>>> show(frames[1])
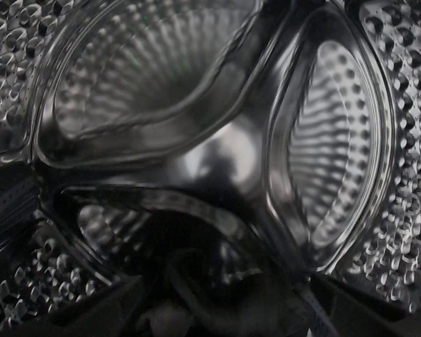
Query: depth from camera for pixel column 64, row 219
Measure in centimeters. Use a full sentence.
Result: Pixel column 64, row 219 appears at a camera distance of 22.8 cm.
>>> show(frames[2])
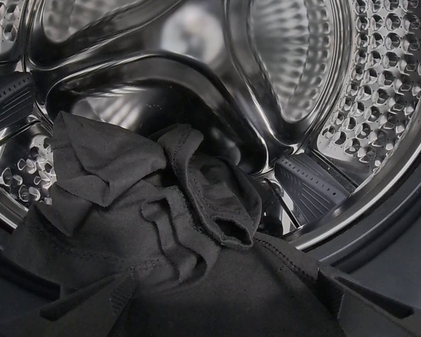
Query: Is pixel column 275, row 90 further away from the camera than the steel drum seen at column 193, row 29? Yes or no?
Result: Yes
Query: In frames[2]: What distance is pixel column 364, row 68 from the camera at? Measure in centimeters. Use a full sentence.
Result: Pixel column 364, row 68 lies at roughly 22.2 cm from the camera.
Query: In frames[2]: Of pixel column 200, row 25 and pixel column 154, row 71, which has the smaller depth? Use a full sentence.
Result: The nearer to the camera, of pixel column 200, row 25 and pixel column 154, row 71, is pixel column 200, row 25.
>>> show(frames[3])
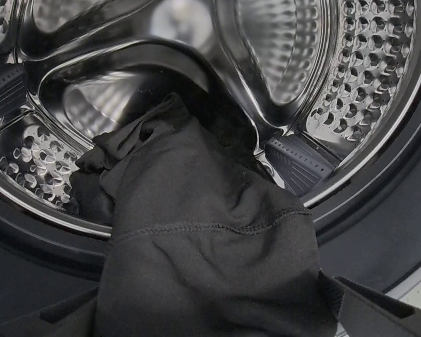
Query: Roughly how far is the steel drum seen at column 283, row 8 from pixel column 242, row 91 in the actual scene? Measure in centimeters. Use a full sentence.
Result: The vector from the steel drum seen at column 283, row 8 to pixel column 242, row 91 has a length of 15.3 cm.
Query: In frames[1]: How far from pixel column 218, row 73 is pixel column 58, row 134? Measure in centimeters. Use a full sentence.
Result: The straight-line distance between pixel column 58, row 134 and pixel column 218, row 73 is 21.4 cm.
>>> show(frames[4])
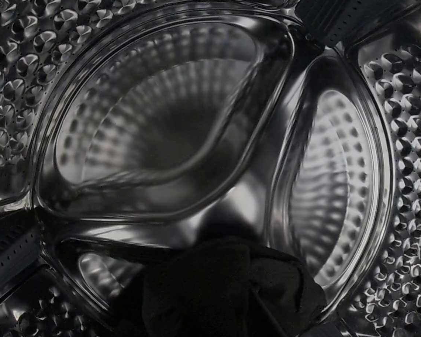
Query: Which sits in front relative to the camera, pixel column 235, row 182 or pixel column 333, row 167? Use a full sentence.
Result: Of pixel column 235, row 182 and pixel column 333, row 167, the one in front from the camera's view is pixel column 235, row 182.
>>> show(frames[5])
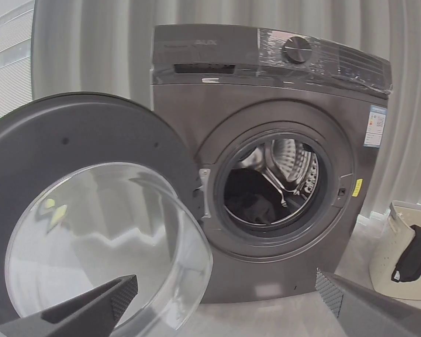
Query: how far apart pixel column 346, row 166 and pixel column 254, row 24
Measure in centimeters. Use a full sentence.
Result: As the crow flies, pixel column 346, row 166 to pixel column 254, row 24 is 71.6 cm.
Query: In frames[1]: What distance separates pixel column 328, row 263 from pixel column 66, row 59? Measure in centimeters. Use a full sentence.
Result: The segment joining pixel column 328, row 263 and pixel column 66, row 59 has a length of 48.8 cm.
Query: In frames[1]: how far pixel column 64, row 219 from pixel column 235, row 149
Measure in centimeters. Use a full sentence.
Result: Pixel column 64, row 219 and pixel column 235, row 149 are 25.2 cm apart.
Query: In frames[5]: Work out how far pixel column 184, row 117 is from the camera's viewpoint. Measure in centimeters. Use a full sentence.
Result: Pixel column 184, row 117 lies at roughly 39.3 cm from the camera.
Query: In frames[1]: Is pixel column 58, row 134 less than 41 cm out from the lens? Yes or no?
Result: Yes
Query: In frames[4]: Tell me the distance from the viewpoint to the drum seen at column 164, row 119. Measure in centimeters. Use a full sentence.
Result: The z-distance from the camera to the drum seen at column 164, row 119 is 21.9 cm.
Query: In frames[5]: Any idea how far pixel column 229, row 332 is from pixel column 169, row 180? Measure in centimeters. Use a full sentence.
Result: distance from pixel column 229, row 332 to pixel column 169, row 180 is roughly 56.8 cm
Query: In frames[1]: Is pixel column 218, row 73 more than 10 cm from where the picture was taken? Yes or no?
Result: Yes
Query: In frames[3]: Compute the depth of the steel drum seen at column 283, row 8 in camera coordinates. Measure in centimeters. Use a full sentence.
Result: The distance between the lens and the steel drum seen at column 283, row 8 is 23.9 cm.
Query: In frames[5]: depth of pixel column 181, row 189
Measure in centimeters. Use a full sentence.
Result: The camera sees pixel column 181, row 189 at a depth of 35.0 cm.
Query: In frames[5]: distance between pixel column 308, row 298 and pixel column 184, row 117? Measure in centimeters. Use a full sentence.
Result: Measured in 3D, the distance from pixel column 308, row 298 to pixel column 184, row 117 is 78.2 cm.
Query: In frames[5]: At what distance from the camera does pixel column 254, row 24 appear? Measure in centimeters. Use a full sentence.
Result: In camera coordinates, pixel column 254, row 24 has a depth of 72.3 cm.
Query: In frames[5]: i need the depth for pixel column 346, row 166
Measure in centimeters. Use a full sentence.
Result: The distance between the lens and pixel column 346, row 166 is 44.0 cm.
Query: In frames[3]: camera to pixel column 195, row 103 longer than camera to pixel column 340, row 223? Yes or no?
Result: Yes
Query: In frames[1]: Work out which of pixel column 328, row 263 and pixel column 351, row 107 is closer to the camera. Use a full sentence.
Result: Comparing pixel column 328, row 263 with pixel column 351, row 107, the nearer to the camera is pixel column 351, row 107.
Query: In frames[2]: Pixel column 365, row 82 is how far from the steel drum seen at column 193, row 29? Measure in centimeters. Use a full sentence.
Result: From the steel drum seen at column 193, row 29 to pixel column 365, row 82 it is 25.7 cm.
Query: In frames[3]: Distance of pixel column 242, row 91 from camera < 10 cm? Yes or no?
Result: No
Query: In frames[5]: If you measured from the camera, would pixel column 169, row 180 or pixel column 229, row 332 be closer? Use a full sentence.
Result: Of pixel column 169, row 180 and pixel column 229, row 332, nearest the camera position is pixel column 169, row 180.
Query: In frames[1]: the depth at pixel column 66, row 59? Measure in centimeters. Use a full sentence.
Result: Pixel column 66, row 59 has a depth from the camera of 19.7 cm.
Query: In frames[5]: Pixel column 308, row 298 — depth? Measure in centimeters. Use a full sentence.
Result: The distance from the camera to pixel column 308, row 298 comes out to 59.9 cm.
